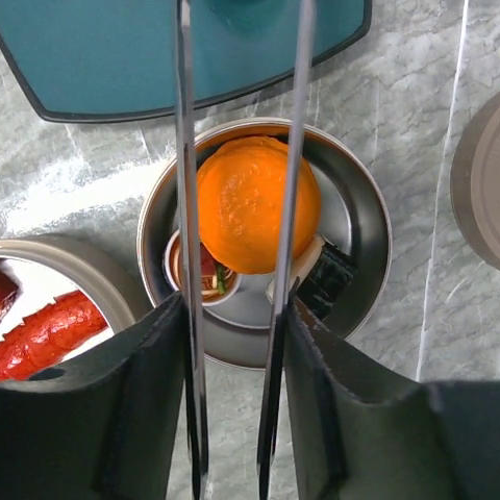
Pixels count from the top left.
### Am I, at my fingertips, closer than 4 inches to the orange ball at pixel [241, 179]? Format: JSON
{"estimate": true}

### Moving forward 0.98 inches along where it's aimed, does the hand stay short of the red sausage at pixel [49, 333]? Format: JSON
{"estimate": false}

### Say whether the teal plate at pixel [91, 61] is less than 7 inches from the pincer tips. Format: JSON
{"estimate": true}

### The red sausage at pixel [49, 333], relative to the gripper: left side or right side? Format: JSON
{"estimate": "left"}

